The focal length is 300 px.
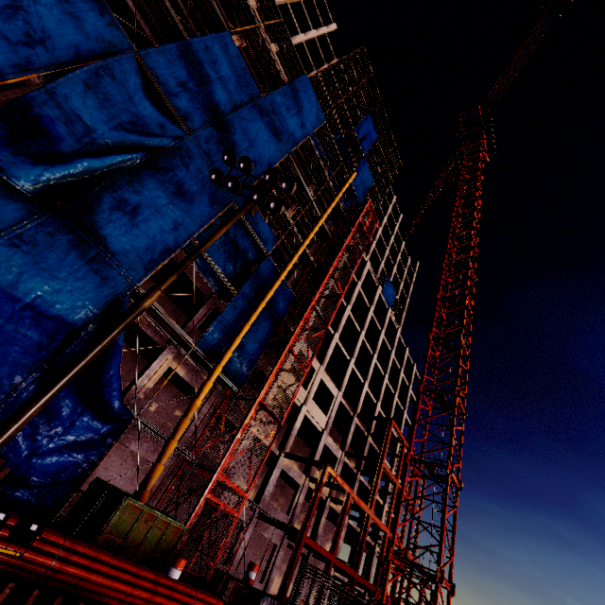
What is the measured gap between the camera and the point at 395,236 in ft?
197

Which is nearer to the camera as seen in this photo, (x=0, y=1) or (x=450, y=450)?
(x=0, y=1)

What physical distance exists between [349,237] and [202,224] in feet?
48.1

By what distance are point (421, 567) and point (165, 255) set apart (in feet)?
65.0

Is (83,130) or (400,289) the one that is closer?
(83,130)

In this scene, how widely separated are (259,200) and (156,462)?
1113 cm

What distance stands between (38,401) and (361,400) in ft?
98.7

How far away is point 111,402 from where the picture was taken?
11914 millimetres

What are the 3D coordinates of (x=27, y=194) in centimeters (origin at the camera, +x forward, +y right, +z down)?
(1062, -964, -380)

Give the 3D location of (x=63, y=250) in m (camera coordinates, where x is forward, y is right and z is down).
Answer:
(11.47, -9.05, -1.95)

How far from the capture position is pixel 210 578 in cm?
1348

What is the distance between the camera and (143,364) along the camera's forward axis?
19.0 metres

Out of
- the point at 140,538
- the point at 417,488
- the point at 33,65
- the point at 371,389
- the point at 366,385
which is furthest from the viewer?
the point at 371,389

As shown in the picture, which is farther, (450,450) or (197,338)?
(197,338)

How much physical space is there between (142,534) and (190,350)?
7.43 m

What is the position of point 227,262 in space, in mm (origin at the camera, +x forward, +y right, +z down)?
(18203, -4522, -2418)

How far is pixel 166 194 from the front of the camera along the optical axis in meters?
15.0

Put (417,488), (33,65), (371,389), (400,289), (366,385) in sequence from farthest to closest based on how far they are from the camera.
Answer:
(400,289)
(371,389)
(366,385)
(417,488)
(33,65)

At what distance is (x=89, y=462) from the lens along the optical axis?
37.6ft

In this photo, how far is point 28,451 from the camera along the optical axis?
10.1 metres

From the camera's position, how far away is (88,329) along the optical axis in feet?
39.0

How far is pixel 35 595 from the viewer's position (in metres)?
5.64

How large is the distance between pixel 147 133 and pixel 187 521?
17.7 meters
